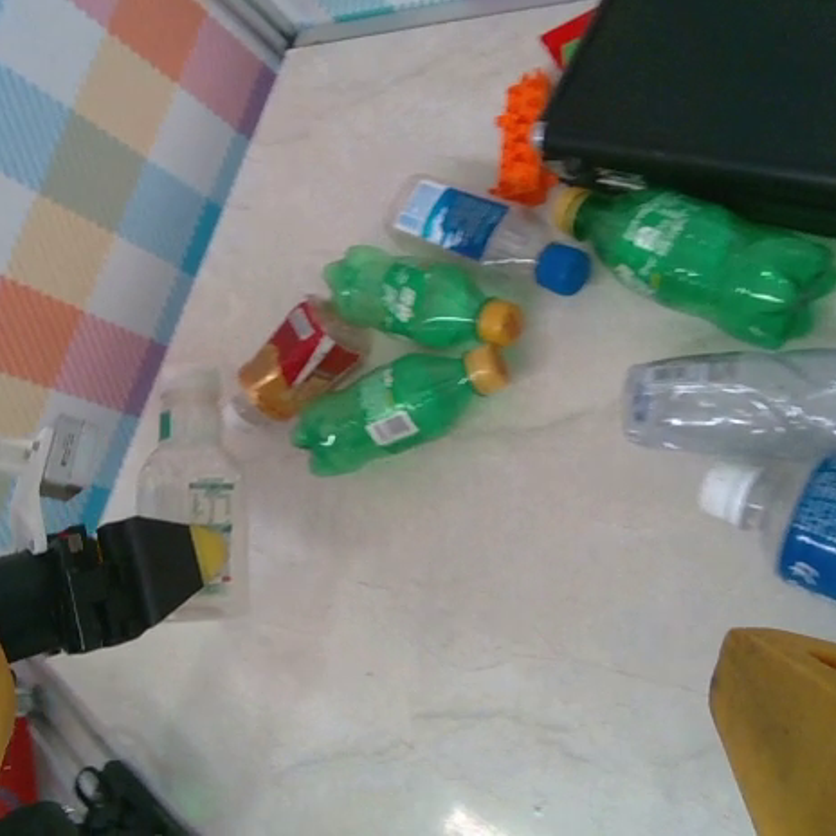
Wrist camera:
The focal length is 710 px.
- Is the breadth of the small green bottle near (406, 402) smaller than 1.1 in? True or false?
- False.
- Give me the range from the camera to the small green bottle near (406, 402). Answer in inches. Reply in plain English.
- From the lens, the small green bottle near (406, 402) is about 18.3 in away.
- What is the depth value of the orange toy near (523, 179) (inches)? Reply in plain English.
- From the viewpoint of this photo, the orange toy near (523, 179) is 19.6 in away.
